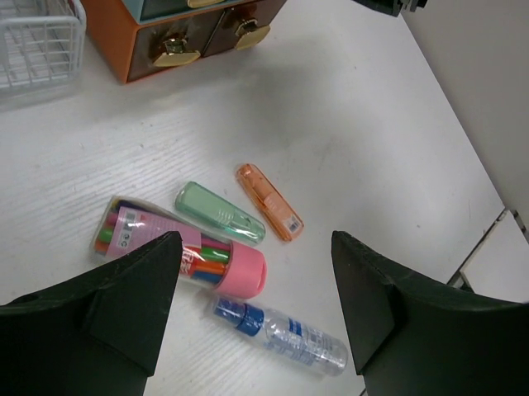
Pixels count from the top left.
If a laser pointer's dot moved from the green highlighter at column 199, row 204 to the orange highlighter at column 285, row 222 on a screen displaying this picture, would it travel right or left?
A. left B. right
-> B.
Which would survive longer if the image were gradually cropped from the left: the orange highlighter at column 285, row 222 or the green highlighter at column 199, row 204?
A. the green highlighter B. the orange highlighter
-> B.
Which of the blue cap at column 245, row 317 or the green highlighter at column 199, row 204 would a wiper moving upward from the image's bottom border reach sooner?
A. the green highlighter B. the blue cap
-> B.
